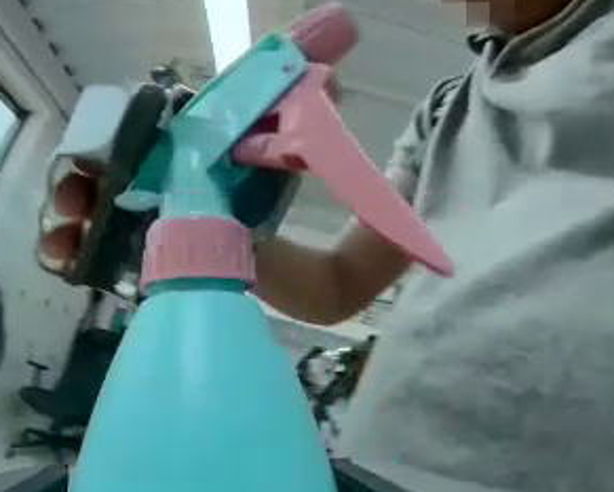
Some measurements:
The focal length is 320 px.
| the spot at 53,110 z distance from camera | 1.9 metres |
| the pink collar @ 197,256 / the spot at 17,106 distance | 2.8 metres |
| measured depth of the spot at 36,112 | 1.8 metres |
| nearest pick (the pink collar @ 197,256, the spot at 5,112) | The pink collar @ 197,256 |
